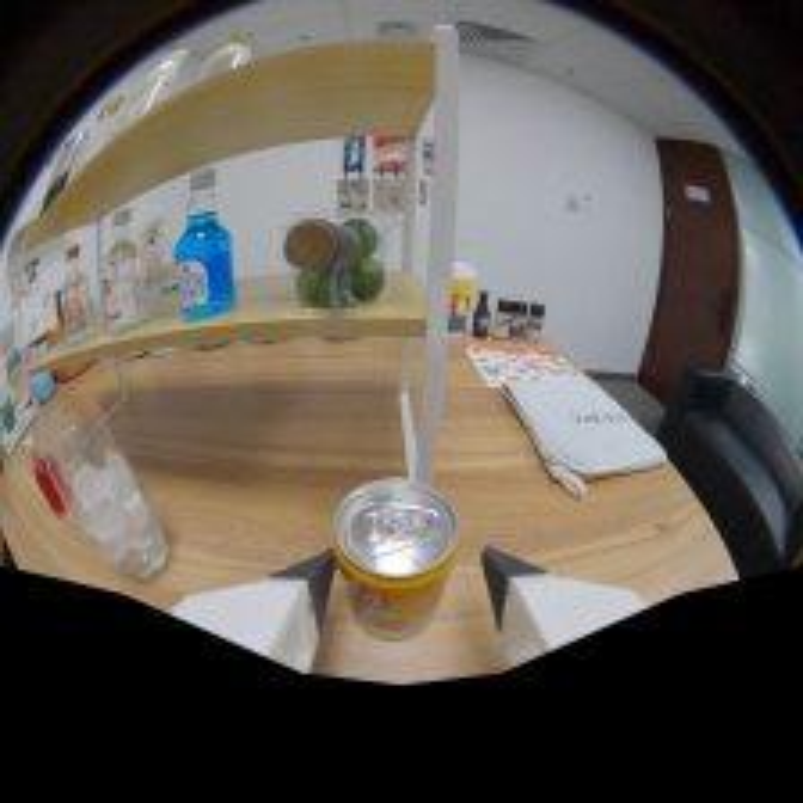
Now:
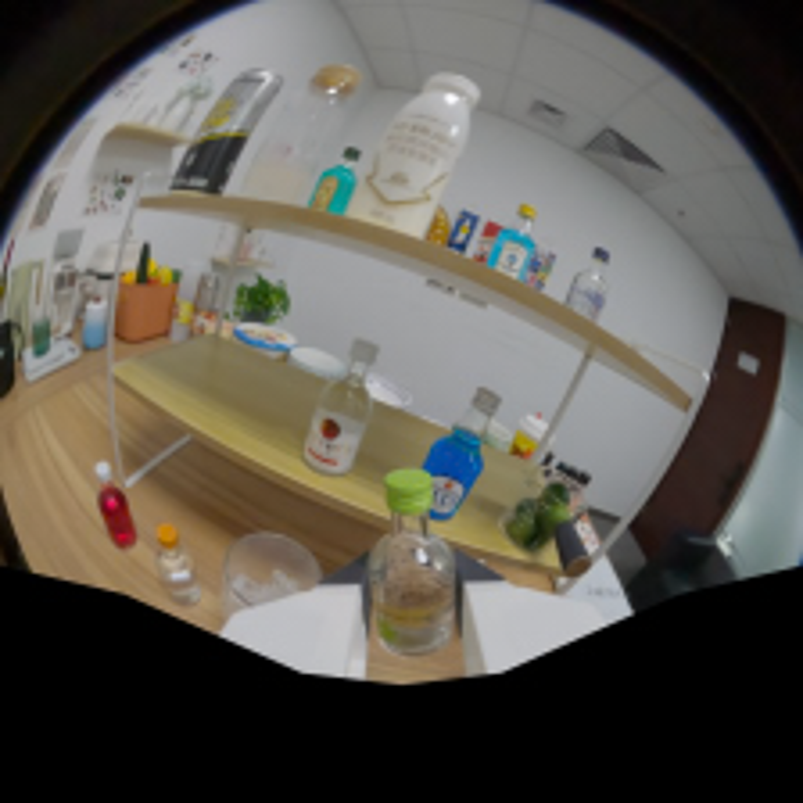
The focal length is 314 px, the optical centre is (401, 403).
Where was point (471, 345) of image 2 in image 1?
hidden
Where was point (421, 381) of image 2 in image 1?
hidden
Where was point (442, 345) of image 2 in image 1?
hidden
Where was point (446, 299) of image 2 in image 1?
hidden
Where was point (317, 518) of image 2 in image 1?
[210, 426]
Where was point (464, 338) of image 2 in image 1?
[394, 248]
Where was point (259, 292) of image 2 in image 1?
hidden
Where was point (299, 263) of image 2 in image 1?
hidden
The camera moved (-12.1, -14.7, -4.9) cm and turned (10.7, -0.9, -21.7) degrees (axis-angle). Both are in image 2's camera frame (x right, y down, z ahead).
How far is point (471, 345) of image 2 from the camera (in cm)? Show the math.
Match in image 1: hidden, so can't triangulate
Depth ≈ 194.0 cm
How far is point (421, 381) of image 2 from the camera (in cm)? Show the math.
Match in image 1: hidden, so can't triangulate
Depth ≈ 205.5 cm
